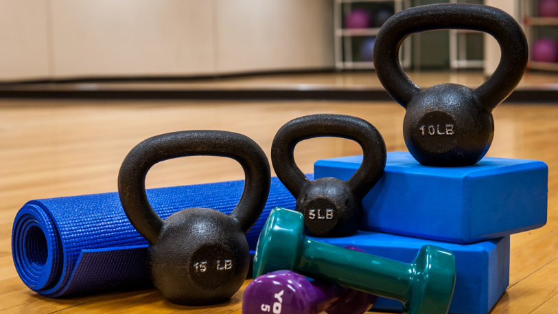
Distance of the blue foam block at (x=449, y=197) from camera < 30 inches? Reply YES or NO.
NO.

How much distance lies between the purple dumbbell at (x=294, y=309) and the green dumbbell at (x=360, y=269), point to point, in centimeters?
Best guess: 9.6 centimeters.

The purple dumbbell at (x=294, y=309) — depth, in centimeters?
About 107.3 centimeters.

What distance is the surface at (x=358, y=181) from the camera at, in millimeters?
I'd say 1269 millimeters.

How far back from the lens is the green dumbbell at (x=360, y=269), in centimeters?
Around 113.5 centimeters.

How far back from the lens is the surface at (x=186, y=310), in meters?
It's roughly 1.245 meters from the lens.

